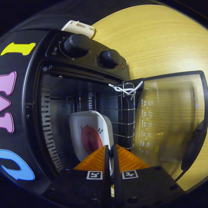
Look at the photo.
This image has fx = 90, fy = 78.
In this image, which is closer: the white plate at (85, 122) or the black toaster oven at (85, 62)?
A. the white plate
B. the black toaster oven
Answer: B
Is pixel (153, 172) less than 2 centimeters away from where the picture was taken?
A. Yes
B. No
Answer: B
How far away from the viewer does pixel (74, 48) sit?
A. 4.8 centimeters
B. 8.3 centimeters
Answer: B
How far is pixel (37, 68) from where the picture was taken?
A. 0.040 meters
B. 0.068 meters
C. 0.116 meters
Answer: B
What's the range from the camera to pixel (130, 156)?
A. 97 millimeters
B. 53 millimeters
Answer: A
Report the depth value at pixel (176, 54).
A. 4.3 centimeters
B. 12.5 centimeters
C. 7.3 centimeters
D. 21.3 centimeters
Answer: B
